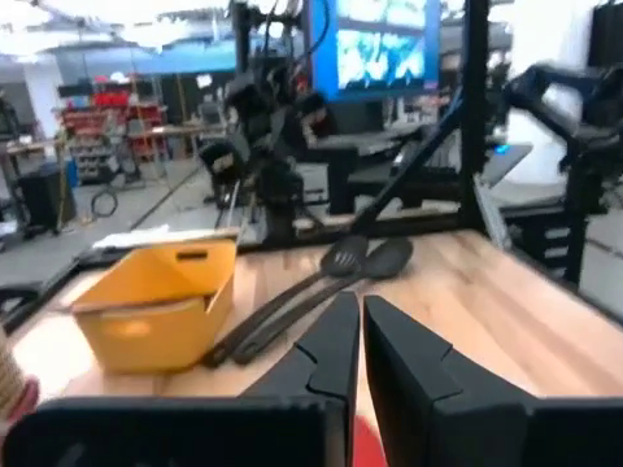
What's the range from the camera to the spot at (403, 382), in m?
0.072 meters, roughly.
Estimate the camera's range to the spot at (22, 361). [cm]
It's roughly 45.2 centimeters from the lens.
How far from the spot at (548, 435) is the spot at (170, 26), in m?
About 4.720 meters apart.
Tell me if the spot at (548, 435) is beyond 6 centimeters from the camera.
No.
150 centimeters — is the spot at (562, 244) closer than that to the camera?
Yes.
